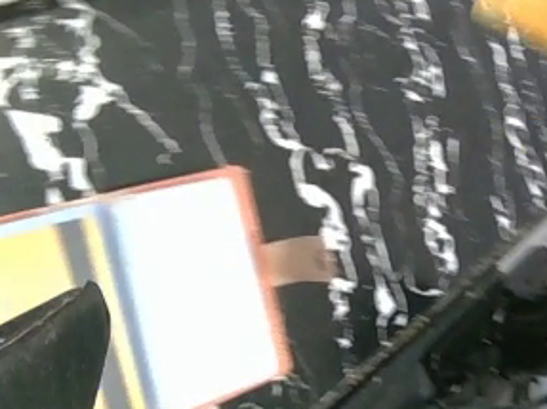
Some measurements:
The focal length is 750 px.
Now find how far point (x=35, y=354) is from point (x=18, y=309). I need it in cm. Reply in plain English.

Between point (x=18, y=309) and point (x=35, y=354), the distance is 17.6 cm.

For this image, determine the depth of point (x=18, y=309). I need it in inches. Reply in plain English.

In camera coordinates, point (x=18, y=309) has a depth of 11.1 in.

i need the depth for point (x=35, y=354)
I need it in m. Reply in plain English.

In camera coordinates, point (x=35, y=354) has a depth of 0.118 m.

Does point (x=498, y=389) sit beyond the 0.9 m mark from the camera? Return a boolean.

false

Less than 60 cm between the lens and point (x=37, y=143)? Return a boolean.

true

